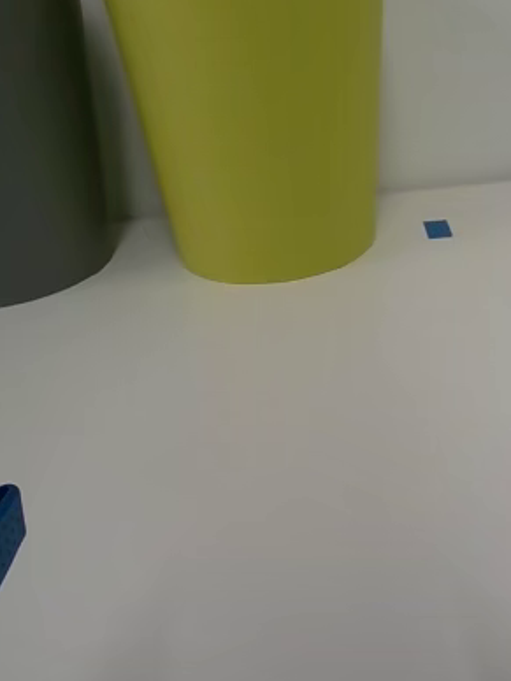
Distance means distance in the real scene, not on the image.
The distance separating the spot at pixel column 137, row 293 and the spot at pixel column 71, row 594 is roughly 27 centimetres.
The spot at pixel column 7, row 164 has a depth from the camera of 46 centimetres.
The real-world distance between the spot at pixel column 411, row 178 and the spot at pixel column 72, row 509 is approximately 45 centimetres.
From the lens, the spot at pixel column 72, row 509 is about 31 centimetres away.
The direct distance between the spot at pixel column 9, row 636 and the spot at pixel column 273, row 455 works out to 13 centimetres.
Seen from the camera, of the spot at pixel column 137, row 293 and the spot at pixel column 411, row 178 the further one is the spot at pixel column 411, row 178.
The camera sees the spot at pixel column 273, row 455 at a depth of 32 centimetres.
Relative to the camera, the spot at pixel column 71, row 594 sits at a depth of 27 centimetres.
